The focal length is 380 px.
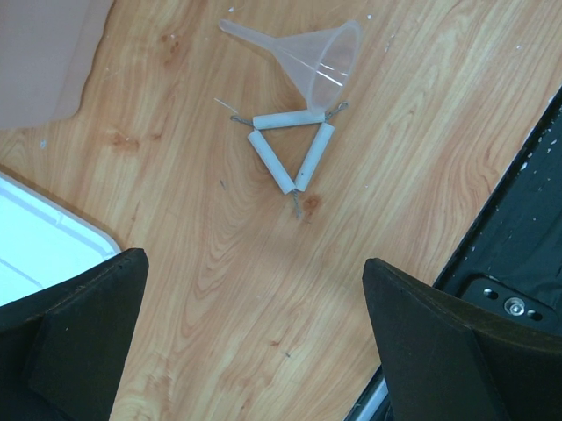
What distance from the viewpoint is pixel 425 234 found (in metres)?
0.303

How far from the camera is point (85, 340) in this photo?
0.094 m

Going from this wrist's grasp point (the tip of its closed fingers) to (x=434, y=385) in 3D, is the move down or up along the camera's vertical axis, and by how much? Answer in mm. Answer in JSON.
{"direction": "down", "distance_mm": 21}

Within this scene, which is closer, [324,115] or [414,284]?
[414,284]

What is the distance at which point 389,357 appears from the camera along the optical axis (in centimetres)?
12.1

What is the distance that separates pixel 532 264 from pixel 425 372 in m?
0.250

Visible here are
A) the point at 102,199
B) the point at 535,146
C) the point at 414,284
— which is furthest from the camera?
the point at 102,199

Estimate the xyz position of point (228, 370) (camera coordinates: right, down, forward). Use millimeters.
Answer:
(-49, 150, 350)

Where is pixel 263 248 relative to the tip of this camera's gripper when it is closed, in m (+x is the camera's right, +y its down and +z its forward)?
(-0.004, 0.012, 0.173)

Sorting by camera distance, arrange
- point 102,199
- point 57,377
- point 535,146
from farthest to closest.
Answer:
point 102,199
point 535,146
point 57,377

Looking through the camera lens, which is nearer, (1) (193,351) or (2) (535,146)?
(2) (535,146)

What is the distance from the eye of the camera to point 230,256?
1.072 ft

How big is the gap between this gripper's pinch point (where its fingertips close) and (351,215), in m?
0.172

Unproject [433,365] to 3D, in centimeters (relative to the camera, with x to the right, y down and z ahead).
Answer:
(3.6, 3.7, 9.1)

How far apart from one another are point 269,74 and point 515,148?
0.616ft

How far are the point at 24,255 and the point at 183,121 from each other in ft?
0.687

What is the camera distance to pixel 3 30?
195mm

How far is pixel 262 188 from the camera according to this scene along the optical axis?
1.022 feet

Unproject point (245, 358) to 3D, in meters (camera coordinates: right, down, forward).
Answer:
(-0.033, 0.136, 0.345)

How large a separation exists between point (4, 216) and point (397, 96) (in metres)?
0.364

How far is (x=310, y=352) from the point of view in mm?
335

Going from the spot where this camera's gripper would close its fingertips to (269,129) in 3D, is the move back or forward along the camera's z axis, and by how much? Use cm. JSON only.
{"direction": "forward", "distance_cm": 15.1}

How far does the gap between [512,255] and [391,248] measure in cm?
8.8

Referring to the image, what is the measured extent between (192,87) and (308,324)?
221 millimetres

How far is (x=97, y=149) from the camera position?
32.3 centimetres

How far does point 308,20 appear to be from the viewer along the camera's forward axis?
283 millimetres

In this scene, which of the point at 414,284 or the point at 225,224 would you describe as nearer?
the point at 414,284
